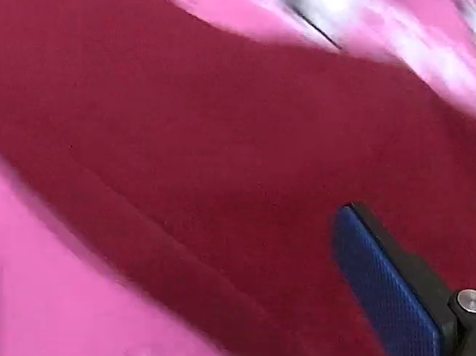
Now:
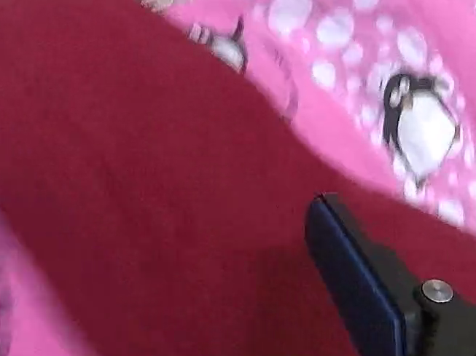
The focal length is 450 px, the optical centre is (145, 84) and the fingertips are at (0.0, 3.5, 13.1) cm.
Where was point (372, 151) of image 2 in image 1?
[273, 20]
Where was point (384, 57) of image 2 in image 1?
out of view
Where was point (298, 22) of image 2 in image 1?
out of view
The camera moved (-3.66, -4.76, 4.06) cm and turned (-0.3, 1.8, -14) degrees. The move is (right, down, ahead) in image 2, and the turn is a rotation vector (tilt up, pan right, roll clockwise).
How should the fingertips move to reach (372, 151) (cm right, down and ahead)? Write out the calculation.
Match in image 1: (273, 20)
Lens distortion: too large to triangulate
Estimated depth ≈ 18.0 cm
Right of the camera ≈ 10.1 cm
Down from the camera ≈ 3.0 cm
Offset = (right, down, depth) - fingertips = (10.1, 3.0, 18.0) - (0.0, 3.5, 13.1) = (10.1, -0.5, 4.9) cm
Between the fingers? no
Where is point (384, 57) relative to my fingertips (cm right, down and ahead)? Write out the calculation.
Match in image 1: out of view, so can't triangulate
Estimated depth ≈ 19.6 cm
Right of the camera ≈ 11.6 cm
Down from the camera ≈ -1.3 cm
Offset = (right, down, depth) - fingertips = (11.6, -1.3, 19.6) - (0.0, 3.5, 13.1) = (11.6, -4.8, 6.5) cm
Between the fingers? no
